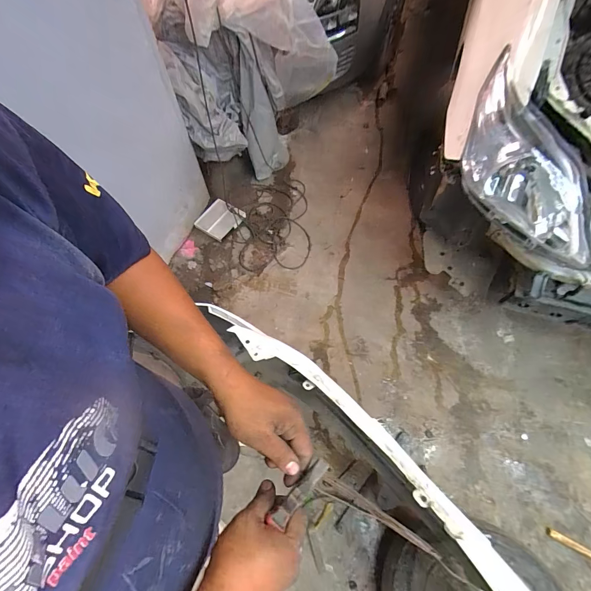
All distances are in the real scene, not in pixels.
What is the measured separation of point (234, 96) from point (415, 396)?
1.560 m

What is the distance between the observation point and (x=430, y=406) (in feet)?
4.549

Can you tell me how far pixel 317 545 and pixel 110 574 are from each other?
1.163m

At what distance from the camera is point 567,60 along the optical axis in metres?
1.029

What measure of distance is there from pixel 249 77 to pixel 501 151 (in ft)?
3.582

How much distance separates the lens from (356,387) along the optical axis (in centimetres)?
142.3

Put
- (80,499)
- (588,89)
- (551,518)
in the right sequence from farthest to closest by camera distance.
(551,518) > (588,89) > (80,499)

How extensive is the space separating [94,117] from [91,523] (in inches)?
66.26

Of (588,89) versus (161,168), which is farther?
(161,168)

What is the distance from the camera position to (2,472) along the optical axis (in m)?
0.162

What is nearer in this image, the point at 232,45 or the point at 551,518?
the point at 551,518

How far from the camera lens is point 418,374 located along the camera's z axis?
56.67 inches

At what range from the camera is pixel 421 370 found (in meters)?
1.450

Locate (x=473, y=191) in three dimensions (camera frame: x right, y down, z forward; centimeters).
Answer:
(54.9, -32.3, 107.8)

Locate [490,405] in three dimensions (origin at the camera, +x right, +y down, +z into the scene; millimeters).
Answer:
(788, 452, 1399)

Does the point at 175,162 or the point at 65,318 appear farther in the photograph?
the point at 175,162

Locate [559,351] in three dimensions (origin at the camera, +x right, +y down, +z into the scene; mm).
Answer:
(1110, 241, 1480)

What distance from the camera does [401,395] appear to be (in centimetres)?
140.2

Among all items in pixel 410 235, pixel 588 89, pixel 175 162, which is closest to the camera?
pixel 588 89

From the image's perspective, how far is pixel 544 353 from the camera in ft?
4.859

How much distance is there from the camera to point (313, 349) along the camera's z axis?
1.488 meters

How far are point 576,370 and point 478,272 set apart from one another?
56.8 cm

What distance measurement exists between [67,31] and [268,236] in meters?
1.096
